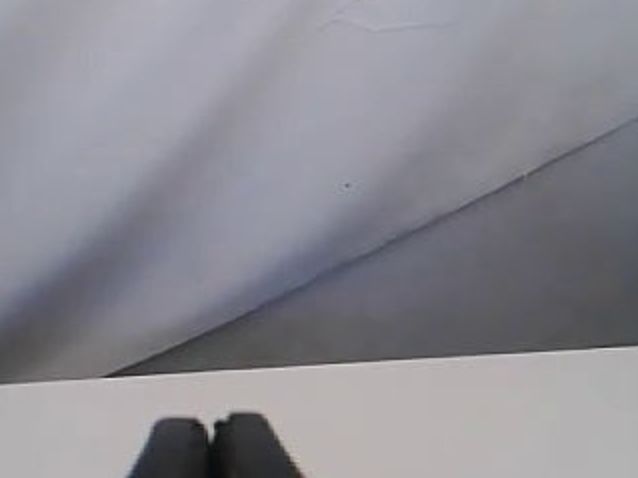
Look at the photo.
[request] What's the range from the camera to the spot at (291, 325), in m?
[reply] 1.013 m.
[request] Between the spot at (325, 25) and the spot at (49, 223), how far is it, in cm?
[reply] I'd say 32.2 cm.
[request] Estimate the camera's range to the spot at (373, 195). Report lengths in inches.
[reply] Depth: 38.8 in.
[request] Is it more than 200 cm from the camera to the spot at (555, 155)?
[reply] no
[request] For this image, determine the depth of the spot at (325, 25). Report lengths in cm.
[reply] The camera is 93.2 cm from the spot at (325, 25).
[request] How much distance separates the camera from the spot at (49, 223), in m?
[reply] Close to 0.926 m.
